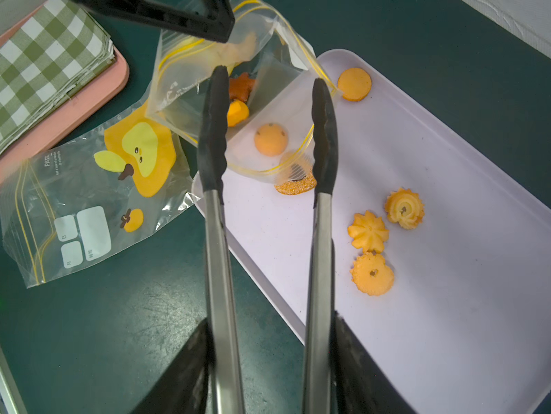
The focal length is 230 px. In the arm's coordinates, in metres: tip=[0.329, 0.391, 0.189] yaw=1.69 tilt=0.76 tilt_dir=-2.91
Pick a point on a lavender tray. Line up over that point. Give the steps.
Lavender tray: at (466, 304)
Spot straight below the gripper: (285, 297)
Error right in the picture ~ 0.183 m
Error up in the picture ~ -0.003 m
Picture right, in the arm's axes = (cos(yaw), sin(yaw)) = (cos(1.69), sin(1.69)) = (-0.119, 0.993)
Picture up, in the arm's axes = (-sin(yaw), cos(yaw)) = (-0.993, -0.119)
Move = error right * picture right + error up * picture up = 0.183 * (-0.119, 0.993) + (-0.003) * (-0.993, -0.119) = (-0.019, 0.182) m
Goal = tip + move = (0.329, 0.391) + (-0.019, 0.182) = (0.310, 0.573) m
Length of the move = sqrt((-0.019)**2 + 0.182**2) = 0.183 m
Lined up before the move (within 0.02 m)? 0.183 >= 0.02, so no
